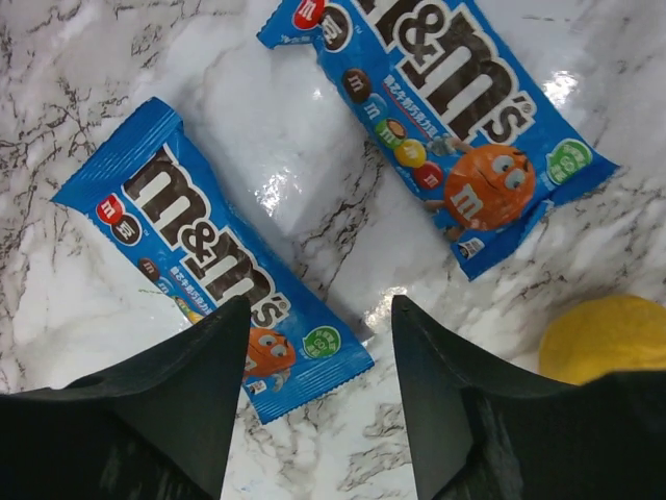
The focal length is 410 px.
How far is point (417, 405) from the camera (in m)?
0.10
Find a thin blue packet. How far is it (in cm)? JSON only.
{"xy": [147, 190], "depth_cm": 15.7}
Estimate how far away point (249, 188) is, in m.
0.17
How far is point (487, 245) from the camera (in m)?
0.15
